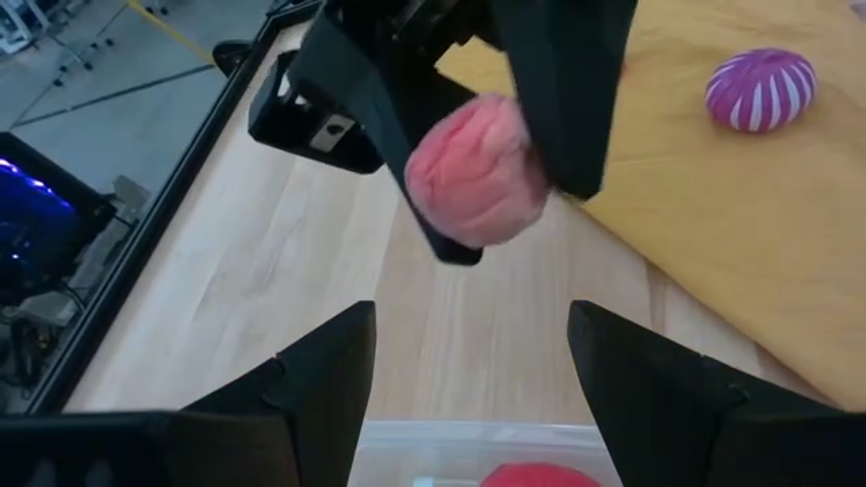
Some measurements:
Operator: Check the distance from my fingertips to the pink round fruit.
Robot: 4.3 centimeters
